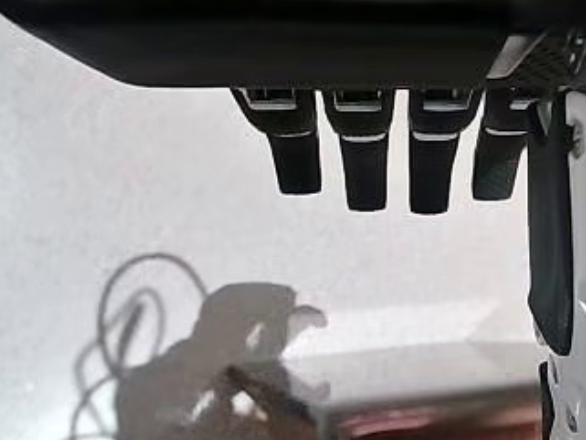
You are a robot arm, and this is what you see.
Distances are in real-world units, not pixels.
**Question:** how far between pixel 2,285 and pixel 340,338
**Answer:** 29.0 cm

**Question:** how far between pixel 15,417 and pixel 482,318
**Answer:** 43.5 cm

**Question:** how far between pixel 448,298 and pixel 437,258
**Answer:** 4.6 cm

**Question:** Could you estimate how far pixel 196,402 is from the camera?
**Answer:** 53.2 cm

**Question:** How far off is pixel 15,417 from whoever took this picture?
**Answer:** 50.7 cm

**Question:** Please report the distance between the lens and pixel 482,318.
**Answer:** 61.3 cm

